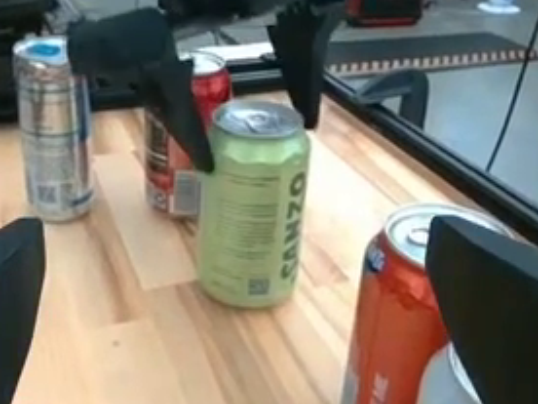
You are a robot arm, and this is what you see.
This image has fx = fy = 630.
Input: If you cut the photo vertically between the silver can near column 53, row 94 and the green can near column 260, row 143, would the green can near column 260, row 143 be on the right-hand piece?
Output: Yes.
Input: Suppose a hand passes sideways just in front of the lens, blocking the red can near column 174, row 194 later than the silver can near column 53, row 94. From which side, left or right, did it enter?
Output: Left.
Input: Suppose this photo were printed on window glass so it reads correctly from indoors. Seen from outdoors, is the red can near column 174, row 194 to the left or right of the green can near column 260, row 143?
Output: Right.
